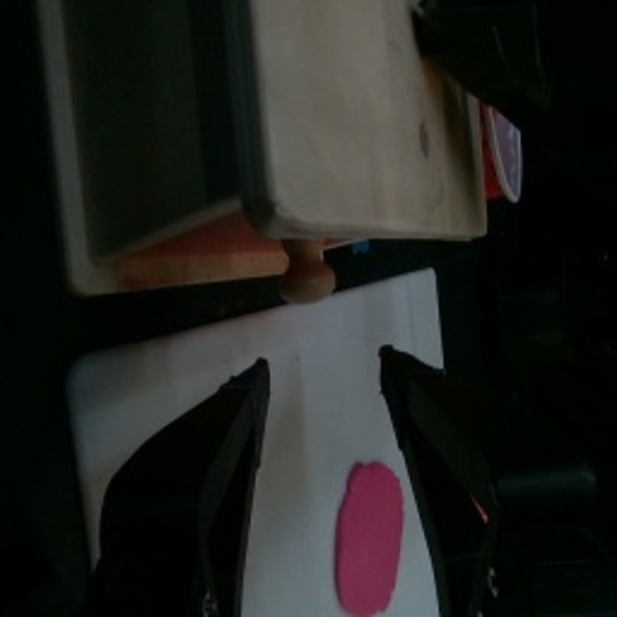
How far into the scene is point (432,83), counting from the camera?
Looks like 13.3 cm.
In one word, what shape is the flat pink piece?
Oval
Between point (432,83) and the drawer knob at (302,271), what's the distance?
Estimated: 7.0 cm.
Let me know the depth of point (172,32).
The camera is 9.2 cm from point (172,32).
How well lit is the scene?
The scene is dimly lit, with much of it in deep shadow.
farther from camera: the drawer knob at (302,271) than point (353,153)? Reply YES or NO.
YES
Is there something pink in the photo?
Yes, there is.
